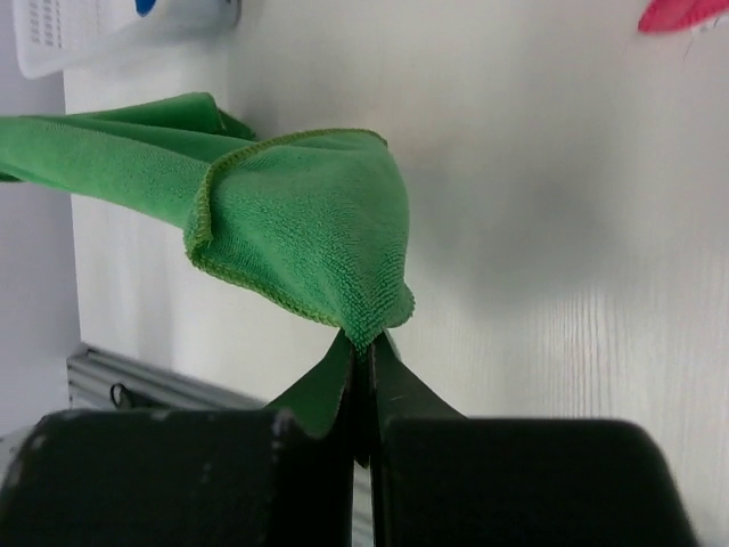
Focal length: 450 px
Find the distance between the spot at (124,370) and the camera. Answer in centimeters. No need to be exact. Use a full sentence. Along the camera's viewing axis, the spot at (124,370) is 69 centimeters out.
Distance, the spot at (616,280) to the spot at (140,446)? Answer in centimeters. No need to be exact. Use a full sentence. Measured point to point, the spot at (616,280) and the spot at (140,446) are 31 centimeters apart.
Tell me if the spot at (393,130) is farther away than the spot at (679,73). Answer yes or no. yes
Which one is less deep in the scene, the spot at (616,280) or the spot at (433,78)? Use a full sentence. Comparing the spot at (616,280) and the spot at (433,78), the smaller distance from the camera belongs to the spot at (616,280).
need distance the spot at (393,130) to the spot at (670,32)
Answer in centimeters. No need to be exact. Use a full sentence. The distance of the spot at (393,130) from the spot at (670,32) is about 20 centimeters.
Which one is more in the foreground, the spot at (670,32) or the spot at (140,446)? Use a full sentence. Depth-wise, of the spot at (670,32) and the spot at (140,446), the nearer is the spot at (140,446).
How far is the spot at (679,73) located from the spot at (124,370)? Answer in centimeters. No need to be exact. Use a full sentence. The estimated distance from the spot at (124,370) to the spot at (679,73) is 75 centimeters.
